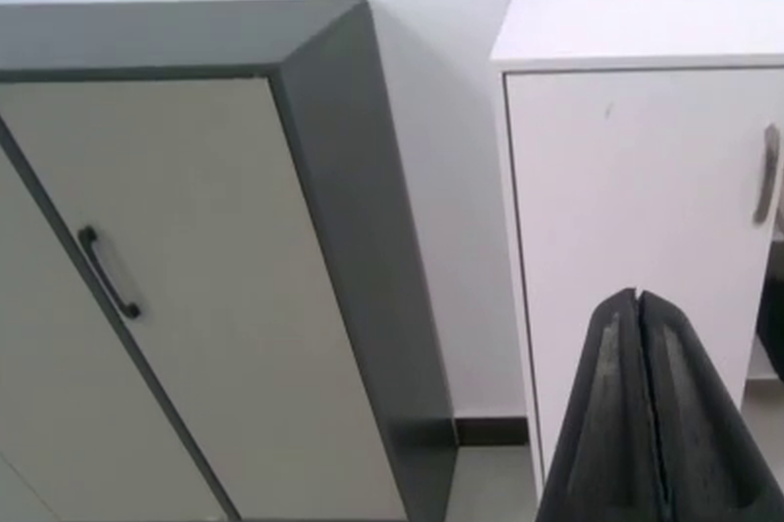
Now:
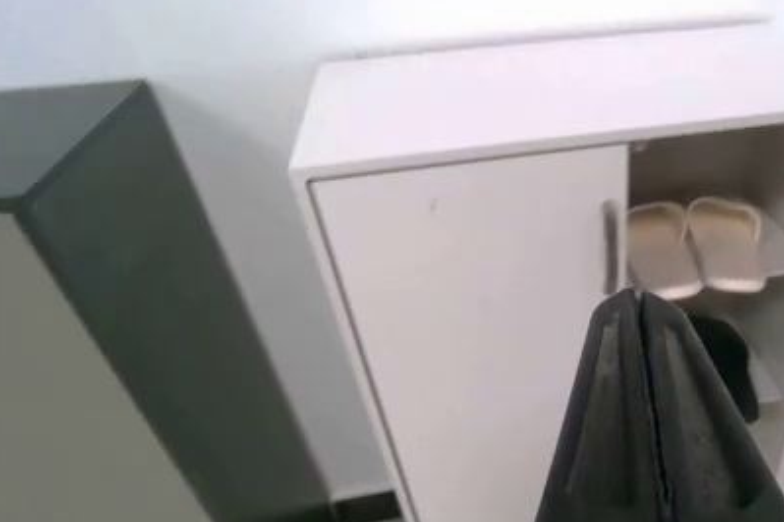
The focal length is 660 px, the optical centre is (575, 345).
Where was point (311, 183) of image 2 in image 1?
[506, 75]
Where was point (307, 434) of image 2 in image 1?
[444, 351]
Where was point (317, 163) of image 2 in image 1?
[513, 57]
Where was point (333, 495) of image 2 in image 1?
[455, 413]
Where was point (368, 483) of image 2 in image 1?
[489, 409]
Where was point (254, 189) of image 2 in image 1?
[438, 108]
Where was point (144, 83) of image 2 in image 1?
out of view
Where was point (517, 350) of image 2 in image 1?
[661, 269]
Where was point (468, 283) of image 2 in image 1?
[627, 194]
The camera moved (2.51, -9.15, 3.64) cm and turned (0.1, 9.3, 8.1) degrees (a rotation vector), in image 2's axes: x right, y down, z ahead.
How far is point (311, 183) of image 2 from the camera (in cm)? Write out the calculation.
Same point in image 1: (506, 75)
Lens distortion: small
Without the rotation = (506, 75) rotated by (-0.1, -9.3, -8.1) degrees = (356, 87)
Shift in y = 87 - 183 = -96 px
Pixels from centre = 87 - 345 = -258 px
Depth = (focal length · move down - pixels from centre · move ahead) / shift = (660 · (-9.15) - (-258) · 3.64) / (-96) = (-6039 - (-939.12)) / (-96) = -5099.88 / (-96) = 53.1 cm
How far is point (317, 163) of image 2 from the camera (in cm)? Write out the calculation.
Same point in image 1: (513, 57)
Lens distortion: small
Without the rotation = (513, 57) rotated by (-0.1, -9.3, -8.1) degrees = (361, 68)
Shift in y = 68 - 163 = -95 px
Pixels from centre = 68 - 345 = -277 px
Depth = (focal length · move down - pixels from centre · move ahead) / shift = (660 · (-9.15) - (-277) · 3.64) / (-95) = (-6039 - (-1008.28)) / (-95) = -5030.72 / (-95) = 53.0 cm
